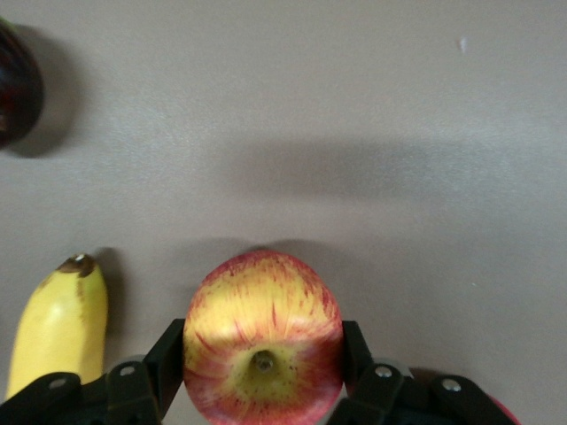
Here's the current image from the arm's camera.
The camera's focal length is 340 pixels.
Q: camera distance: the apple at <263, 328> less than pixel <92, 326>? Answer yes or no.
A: Yes.
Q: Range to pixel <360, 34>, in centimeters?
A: Roughly 17.6 cm.
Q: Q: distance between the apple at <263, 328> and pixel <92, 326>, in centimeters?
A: Roughly 9.8 cm in a straight line.
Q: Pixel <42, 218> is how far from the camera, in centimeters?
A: 18.3 cm, roughly.
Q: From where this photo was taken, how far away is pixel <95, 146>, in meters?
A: 0.178 m.
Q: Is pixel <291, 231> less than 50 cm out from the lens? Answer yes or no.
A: Yes.
